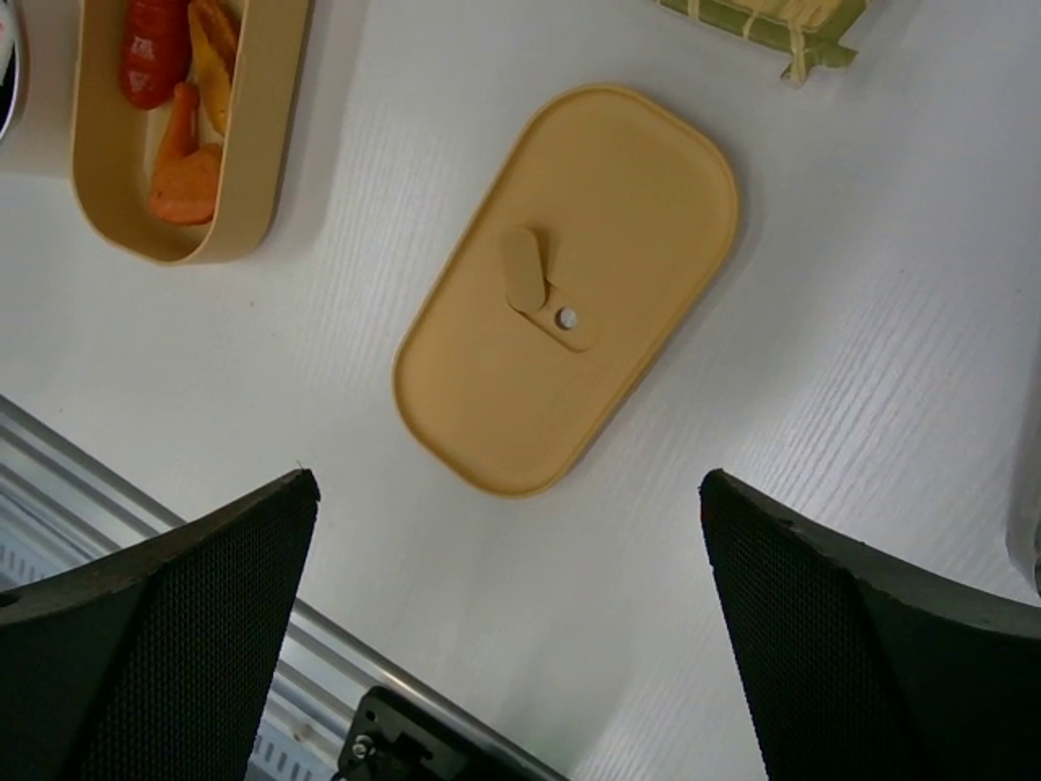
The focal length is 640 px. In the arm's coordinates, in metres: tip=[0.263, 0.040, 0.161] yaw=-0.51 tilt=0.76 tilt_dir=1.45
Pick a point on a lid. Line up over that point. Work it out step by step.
Lid: pixel (602, 228)
Spot straight below the gripper: (617, 389)
Gap right in the image ≈ -0.009 m
Gap up in the image ≈ 0.068 m
Image right, in the arm's axes = (cos(yaw), sin(yaw)) = (cos(-0.51), sin(-0.51)) = (0.873, -0.488)
Image up, in the arm's axes = (-sin(yaw), cos(yaw)) = (0.488, 0.873)
Move = gap right × image right + gap up × image up = -0.009 × (0.873, -0.488) + 0.068 × (0.488, 0.873) = (0.025, 0.064) m
New position = tip + move = (0.263, 0.040) + (0.025, 0.064) = (0.288, 0.104) m
Length of the move = √(0.025² + 0.064²) = 0.069 m
Lined up already (within 0.02 m)? 0.069 ≥ 0.02, so no
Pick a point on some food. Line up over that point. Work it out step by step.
Food: pixel (156, 44)
Spot straight below the gripper: (617, 389)
Gap right in the image ≈ -0.231 m
Gap up in the image ≈ 0.159 m
Image right, in the arm's axes = (cos(yaw), sin(yaw)) = (cos(-0.51), sin(-0.51)) = (0.873, -0.488)
Image up, in the arm's axes = (-sin(yaw), cos(yaw)) = (0.488, 0.873)
Move = gap right × image right + gap up × image up = -0.231 × (0.873, -0.488) + 0.159 × (0.488, 0.873) = (-0.124, 0.252) m
New position = tip + move = (0.263, 0.040) + (-0.124, 0.252) = (0.139, 0.292) m
Length of the move = √((-0.124)² + 0.252²) = 0.281 m
Lined up already (within 0.02 m)? 0.281 ≥ 0.02, so no
